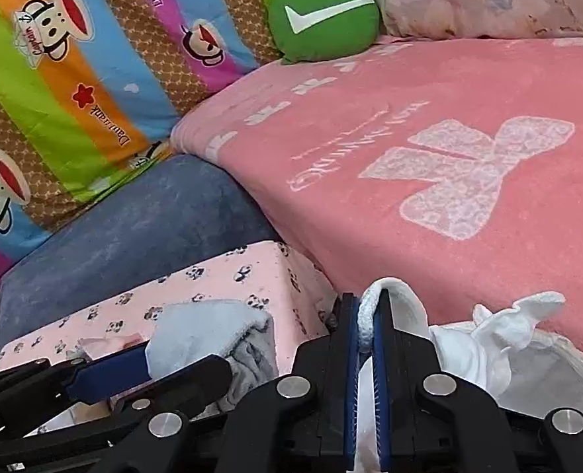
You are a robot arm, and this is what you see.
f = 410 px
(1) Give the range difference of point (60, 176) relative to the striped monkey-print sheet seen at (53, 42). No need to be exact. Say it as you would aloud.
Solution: one hundred fifty-nine millimetres
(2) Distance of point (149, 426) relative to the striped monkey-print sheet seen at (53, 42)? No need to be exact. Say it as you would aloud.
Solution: one thousand one hundred twenty-one millimetres
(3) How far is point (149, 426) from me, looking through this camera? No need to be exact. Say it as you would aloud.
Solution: seventy-four millimetres
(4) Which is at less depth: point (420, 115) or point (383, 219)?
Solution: point (383, 219)
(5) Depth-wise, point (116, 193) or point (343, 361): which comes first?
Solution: point (343, 361)
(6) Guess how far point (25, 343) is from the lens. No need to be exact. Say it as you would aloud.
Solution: six hundred sixty-four millimetres
